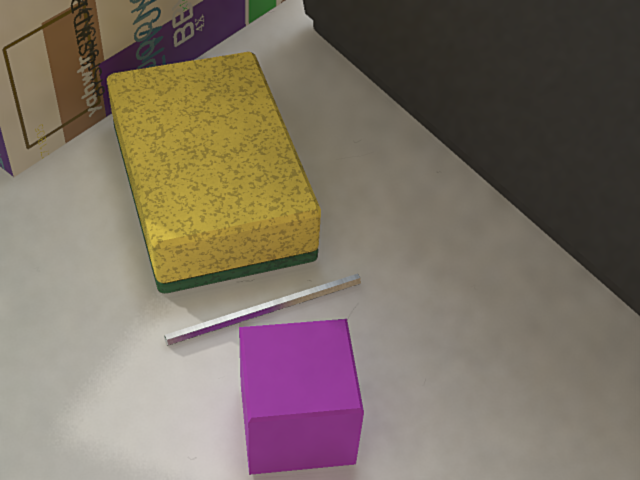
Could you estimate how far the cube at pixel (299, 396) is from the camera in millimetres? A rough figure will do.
324
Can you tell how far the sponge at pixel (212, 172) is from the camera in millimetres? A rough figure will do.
397
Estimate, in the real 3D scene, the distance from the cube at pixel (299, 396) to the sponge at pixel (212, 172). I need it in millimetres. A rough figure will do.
112
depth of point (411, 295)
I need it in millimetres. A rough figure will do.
400
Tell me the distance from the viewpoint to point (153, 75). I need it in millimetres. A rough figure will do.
433
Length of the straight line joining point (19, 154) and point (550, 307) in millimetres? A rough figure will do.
230
